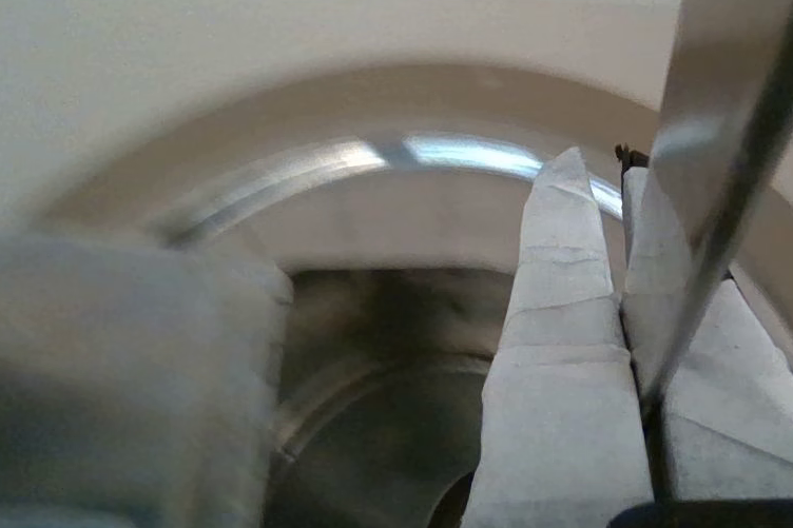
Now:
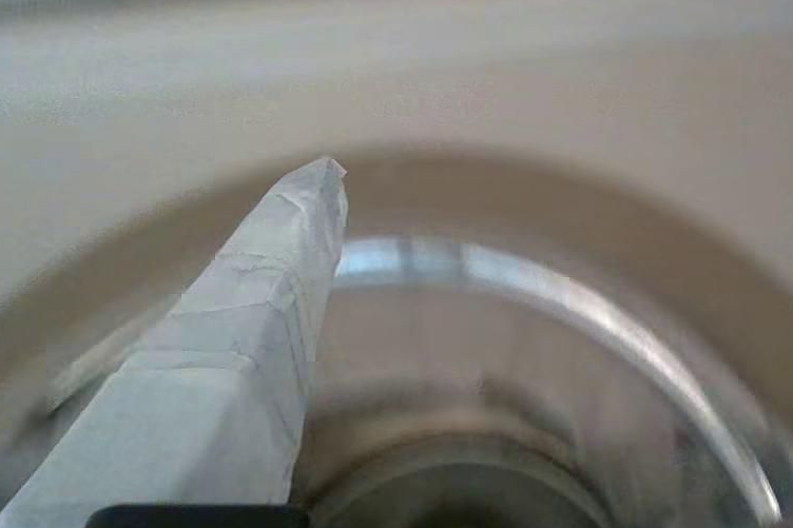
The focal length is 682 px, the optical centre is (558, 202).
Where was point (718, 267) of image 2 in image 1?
[766, 211]
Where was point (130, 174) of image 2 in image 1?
[256, 44]
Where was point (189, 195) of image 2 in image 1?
[310, 71]
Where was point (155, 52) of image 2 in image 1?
out of view
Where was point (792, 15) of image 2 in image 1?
out of view
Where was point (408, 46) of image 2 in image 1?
out of view
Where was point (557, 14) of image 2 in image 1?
out of view
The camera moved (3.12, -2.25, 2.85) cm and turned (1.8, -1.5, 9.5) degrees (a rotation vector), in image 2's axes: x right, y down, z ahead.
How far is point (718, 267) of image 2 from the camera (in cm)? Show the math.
In image 1: (766, 211)
Lens distortion: small
Corrected for the turn = (766, 211) rotated by (-1.8, 1.5, -9.5) degrees = (786, 196)
Parallax in y = 196 - 267 = -71 px
Pixels from centre = 196 - 202 = -6 px
Depth = (focal length * move down - pixels from centre * move ahead) / parallax = (682 * (-2.25) - (-6) * 2.85) / (-71) = (-1534.5 - (-17.1)) / (-71) = -1517.4 / (-71) = 21.4 cm
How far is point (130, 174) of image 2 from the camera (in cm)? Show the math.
In image 1: (256, 44)
Lens distortion: small
Corrected for the turn = (256, 44) rotated by (-1.8, 1.5, -9.5) degrees = (259, 118)
Parallax in x = 259 - 130 = 129 px
Pixels from centre = 259 - 558 = -299 px
Depth = (focal length * move right - pixels from centre * move ahead) / parallax = (682 * 3.12 - (-299) * 2.85) / 129 = (2127.84 - (-852.15)) / 129 = 2979.99 / 129 = 23.1 cm
